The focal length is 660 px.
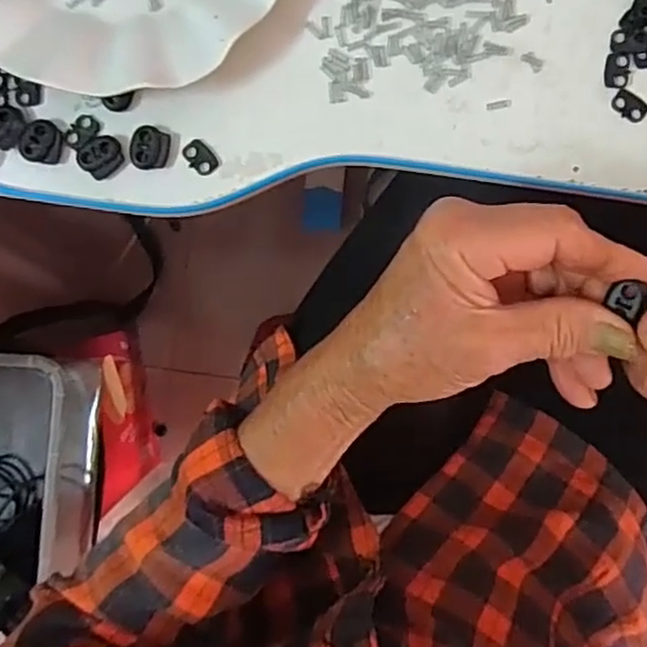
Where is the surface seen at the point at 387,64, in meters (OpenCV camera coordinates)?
(0.034, -0.136, 0.329)

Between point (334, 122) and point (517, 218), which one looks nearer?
point (517, 218)

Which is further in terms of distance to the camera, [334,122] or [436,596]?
[436,596]

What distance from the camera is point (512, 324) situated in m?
0.25

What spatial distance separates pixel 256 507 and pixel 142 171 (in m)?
0.17

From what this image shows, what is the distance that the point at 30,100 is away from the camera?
34.3cm

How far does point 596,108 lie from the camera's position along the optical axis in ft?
1.06

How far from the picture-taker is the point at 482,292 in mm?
254

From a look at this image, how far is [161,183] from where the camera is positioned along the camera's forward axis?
33.8cm

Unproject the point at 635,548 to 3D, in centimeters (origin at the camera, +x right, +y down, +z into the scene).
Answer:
(21.0, 14.7, 44.3)

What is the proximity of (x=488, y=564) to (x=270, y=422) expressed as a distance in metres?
0.19

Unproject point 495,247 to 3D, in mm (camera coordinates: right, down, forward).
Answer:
(66, -30, 245)

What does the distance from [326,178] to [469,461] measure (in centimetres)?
61.4

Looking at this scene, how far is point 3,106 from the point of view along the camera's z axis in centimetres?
34.4

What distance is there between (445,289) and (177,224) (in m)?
0.82

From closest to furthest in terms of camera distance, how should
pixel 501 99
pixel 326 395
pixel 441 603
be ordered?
pixel 326 395 < pixel 501 99 < pixel 441 603

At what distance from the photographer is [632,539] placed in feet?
1.46

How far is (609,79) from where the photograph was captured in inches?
12.66

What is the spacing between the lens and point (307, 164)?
33.9 cm

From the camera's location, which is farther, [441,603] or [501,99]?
[441,603]

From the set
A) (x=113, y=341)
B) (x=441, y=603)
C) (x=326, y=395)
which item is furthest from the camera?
(x=113, y=341)

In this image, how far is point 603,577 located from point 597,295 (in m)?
0.24

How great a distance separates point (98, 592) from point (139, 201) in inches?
7.45
